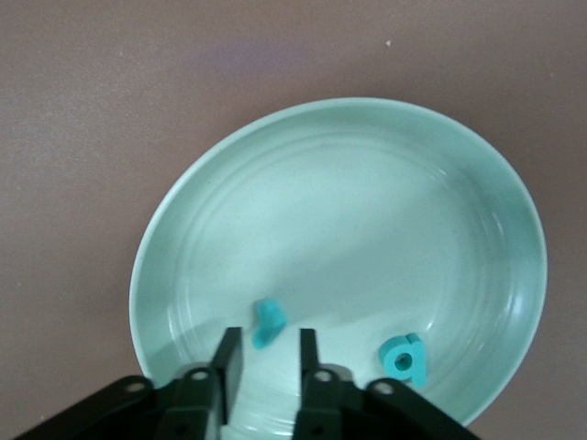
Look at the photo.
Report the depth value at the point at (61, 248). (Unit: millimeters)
~174 mm.
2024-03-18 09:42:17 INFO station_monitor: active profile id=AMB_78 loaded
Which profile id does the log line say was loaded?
The log line says profile AMB_78 was loaded.
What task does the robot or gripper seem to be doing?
Picking up small blue pieces
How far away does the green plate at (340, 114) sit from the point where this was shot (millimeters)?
~149 mm.
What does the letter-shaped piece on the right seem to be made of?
Plastic or foam
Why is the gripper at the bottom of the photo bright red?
The gripper isn't red; it's black.
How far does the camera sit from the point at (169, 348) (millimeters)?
~176 mm.
